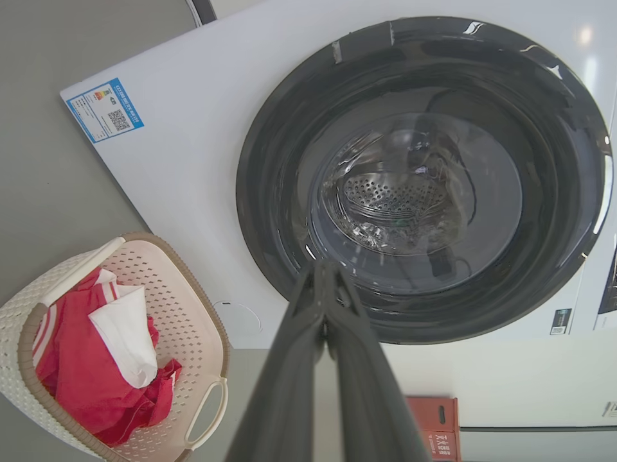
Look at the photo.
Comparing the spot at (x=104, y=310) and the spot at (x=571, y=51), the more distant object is the spot at (x=104, y=310).
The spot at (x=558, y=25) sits 28.6 cm from the camera.
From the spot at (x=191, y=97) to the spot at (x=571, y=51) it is 45.7 cm.
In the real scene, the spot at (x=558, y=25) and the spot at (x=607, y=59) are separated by 7.0 cm, point to point.
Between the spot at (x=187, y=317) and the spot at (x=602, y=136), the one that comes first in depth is the spot at (x=602, y=136).
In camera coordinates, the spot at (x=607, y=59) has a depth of 29.5 cm.
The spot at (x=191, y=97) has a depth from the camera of 43.6 cm.
